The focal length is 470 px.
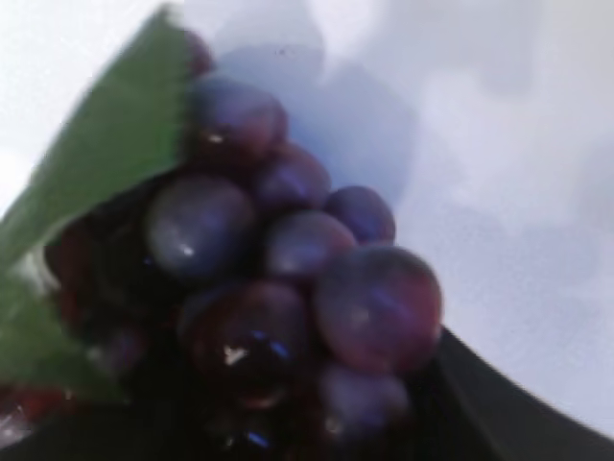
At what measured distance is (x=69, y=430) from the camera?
6.7 centimetres

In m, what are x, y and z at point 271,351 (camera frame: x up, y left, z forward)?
(-0.022, 0.006, 0.075)

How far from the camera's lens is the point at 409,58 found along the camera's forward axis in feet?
0.37

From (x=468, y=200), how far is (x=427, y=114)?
0.084 feet

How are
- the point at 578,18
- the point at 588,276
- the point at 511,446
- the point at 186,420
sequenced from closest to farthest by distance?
the point at 511,446 → the point at 186,420 → the point at 578,18 → the point at 588,276

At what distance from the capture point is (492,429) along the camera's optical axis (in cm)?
6.6

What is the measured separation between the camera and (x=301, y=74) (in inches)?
4.54

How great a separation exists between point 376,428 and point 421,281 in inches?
0.94

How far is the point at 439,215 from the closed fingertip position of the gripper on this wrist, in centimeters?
4.4

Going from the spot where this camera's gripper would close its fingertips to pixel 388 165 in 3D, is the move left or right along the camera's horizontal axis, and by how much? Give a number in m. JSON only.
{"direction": "right", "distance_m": 0.022}

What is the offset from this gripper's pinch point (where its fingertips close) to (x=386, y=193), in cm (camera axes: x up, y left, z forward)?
(3.0, -2.2, 0.4)

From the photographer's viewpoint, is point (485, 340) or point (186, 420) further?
point (485, 340)

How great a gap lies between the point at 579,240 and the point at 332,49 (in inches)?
3.27

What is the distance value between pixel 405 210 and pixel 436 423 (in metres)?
0.06

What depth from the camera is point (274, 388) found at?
7.6 cm

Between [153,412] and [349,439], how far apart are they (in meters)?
0.03

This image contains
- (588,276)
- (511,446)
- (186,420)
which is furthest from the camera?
(588,276)

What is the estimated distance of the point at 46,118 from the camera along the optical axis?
120 mm

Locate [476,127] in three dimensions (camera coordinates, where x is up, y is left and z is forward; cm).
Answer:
(2.1, -4.2, 11.8)

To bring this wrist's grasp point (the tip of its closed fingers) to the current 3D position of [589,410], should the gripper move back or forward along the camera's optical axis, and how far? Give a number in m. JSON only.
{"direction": "forward", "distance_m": 0.025}

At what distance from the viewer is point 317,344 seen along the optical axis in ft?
0.25

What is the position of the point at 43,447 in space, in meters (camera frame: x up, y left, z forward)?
(-0.031, 0.035, 0.062)

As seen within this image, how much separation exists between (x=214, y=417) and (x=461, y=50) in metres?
0.10

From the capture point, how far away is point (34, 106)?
0.392 feet

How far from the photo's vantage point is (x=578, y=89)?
0.12 metres

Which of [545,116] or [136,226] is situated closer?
[136,226]
